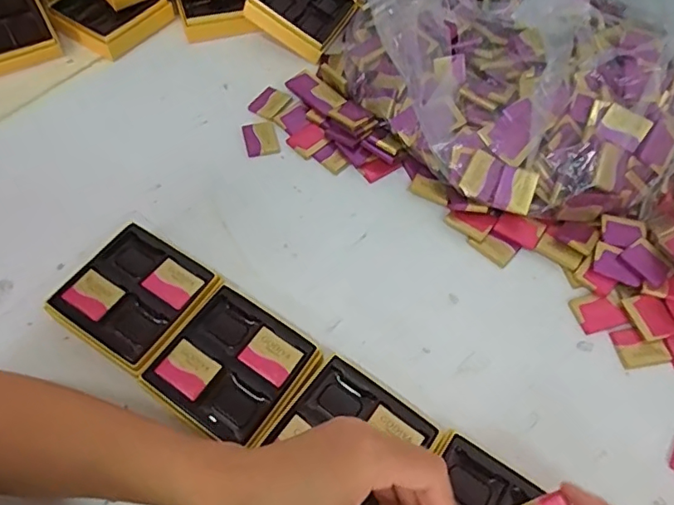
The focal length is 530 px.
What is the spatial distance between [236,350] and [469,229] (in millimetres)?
235

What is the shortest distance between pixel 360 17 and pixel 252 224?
28.9 centimetres

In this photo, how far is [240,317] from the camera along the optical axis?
41.1 centimetres

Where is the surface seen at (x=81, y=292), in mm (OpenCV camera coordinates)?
(-198, 31, 410)

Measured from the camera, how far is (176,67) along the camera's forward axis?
60.1cm

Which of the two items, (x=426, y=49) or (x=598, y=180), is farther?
(x=426, y=49)

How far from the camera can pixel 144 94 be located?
571 mm

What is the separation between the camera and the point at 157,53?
612 millimetres

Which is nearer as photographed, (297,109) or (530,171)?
(530,171)

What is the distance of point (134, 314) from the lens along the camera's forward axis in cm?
41.1

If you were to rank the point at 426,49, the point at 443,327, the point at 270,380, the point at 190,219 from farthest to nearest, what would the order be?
the point at 426,49 → the point at 190,219 → the point at 443,327 → the point at 270,380

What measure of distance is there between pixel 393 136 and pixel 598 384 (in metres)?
0.28

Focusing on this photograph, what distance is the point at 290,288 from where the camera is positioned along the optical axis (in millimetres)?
455

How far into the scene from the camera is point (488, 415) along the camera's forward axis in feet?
1.32

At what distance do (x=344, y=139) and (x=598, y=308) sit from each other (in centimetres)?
28.0

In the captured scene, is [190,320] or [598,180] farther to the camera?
[598,180]

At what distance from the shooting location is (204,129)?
21.44 inches

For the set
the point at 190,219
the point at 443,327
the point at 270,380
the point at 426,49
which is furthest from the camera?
the point at 426,49

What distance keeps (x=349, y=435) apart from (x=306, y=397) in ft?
0.32

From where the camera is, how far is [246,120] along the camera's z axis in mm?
551

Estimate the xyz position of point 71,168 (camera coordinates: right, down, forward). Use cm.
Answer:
(-25.8, -8.2, 51.4)

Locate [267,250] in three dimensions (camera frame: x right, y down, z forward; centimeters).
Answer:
(-6.2, -0.2, 47.5)
